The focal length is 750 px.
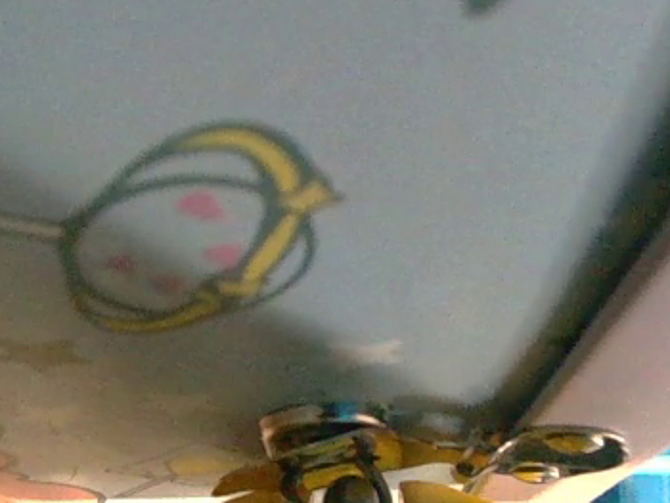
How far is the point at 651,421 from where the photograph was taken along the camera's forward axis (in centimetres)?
7.4

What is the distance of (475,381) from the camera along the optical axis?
0.066 m

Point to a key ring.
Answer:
[554, 454]

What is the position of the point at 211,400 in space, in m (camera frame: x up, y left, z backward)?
(-0.013, 0.011, -0.067)

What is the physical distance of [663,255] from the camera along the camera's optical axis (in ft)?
0.153

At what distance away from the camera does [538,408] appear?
71 mm

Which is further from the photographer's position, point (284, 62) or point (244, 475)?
point (244, 475)

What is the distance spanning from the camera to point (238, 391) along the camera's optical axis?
2.57 inches

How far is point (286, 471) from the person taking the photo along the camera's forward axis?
0.255ft

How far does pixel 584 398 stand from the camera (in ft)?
0.221

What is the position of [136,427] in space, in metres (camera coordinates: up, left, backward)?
(-0.017, 0.019, -0.072)

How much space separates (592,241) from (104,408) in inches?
1.75

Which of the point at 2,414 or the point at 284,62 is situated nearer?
the point at 284,62

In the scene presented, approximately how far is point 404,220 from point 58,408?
1.56 inches

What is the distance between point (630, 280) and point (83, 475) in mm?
65

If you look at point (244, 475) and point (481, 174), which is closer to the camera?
point (481, 174)

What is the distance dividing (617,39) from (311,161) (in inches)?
0.63

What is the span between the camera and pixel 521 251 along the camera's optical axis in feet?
0.156
